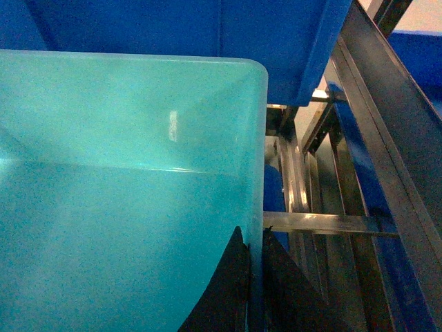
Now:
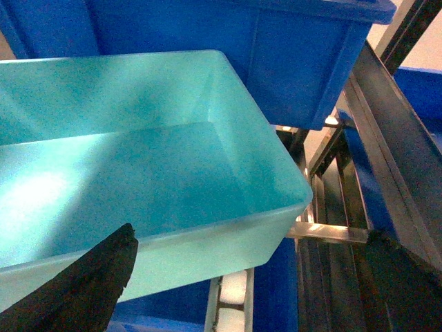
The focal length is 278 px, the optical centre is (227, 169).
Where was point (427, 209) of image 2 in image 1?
[428, 191]
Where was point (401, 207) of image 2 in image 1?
[399, 189]
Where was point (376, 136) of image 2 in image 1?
[369, 109]
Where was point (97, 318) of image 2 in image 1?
on the gripper
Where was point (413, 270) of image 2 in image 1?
on the gripper
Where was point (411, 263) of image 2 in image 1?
on the gripper
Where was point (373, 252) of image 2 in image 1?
on the gripper
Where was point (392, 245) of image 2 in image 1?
on the gripper
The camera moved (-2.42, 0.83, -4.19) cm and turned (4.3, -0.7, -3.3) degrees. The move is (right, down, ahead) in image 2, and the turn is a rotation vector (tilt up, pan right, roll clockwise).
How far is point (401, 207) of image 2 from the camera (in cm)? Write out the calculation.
In image 1: (399, 189)
Lens distortion: small
With the camera's turn undone = (399, 189) rotated by (-4.3, 0.7, 3.3) degrees = (403, 221)
Shift in y = 221 − 207 = 14 px
Pixels from centre = 221 − 169 = 52 px
Depth = (focal length × move down − pixels from centre × move ahead) ÷ shift = (278 × 0.83 − 52 × (-4.19)) ÷ 14 = (230.74 − (-217.88)) ÷ 14 = 448.62 ÷ 14 = 32.0 cm
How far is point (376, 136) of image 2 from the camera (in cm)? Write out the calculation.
In image 1: (369, 109)
Lens distortion: small
With the camera's turn undone = (369, 109) rotated by (-4.3, 0.7, 3.3) degrees = (374, 138)
Shift in x = 374 − 376 = -2 px, too small to triangulate
Estimated depth ≈ 41.2 cm
